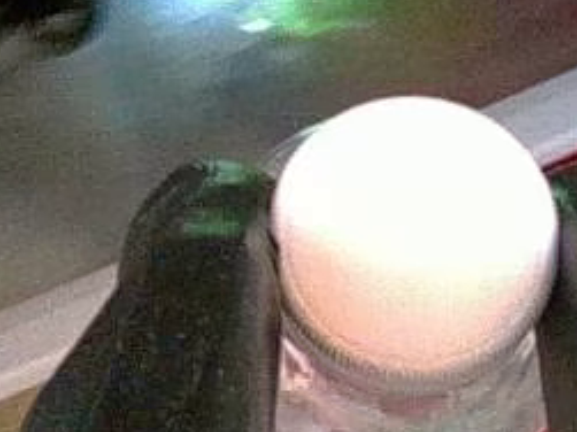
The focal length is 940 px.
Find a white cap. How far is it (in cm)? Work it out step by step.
Pixel: (414, 210)
Edges: (394, 100), (439, 379)
Size in pixels = √((439 - 394)² + (379 - 100)²) = 283 px
True size ≈ 2.8 cm
Depth = focal length · true size / size in pixels = 940 · 2.8 / 283 = 9.3 cm
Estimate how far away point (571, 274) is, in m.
0.083
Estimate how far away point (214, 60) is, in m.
0.446
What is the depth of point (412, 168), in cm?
9.0
